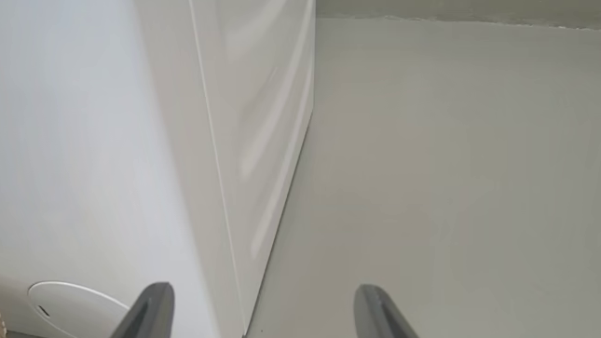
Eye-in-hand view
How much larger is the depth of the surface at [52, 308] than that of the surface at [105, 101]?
The surface at [52, 308] is 139mm farther back.
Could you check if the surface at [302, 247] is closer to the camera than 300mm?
No
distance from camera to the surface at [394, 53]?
Roughly 858mm from the viewpoint.
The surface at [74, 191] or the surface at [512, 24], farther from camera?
I think the surface at [512, 24].
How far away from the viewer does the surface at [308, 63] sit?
Maybe 608mm.
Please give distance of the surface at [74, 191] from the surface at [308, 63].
414mm
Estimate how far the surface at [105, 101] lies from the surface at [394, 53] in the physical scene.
Around 719mm, point to point.
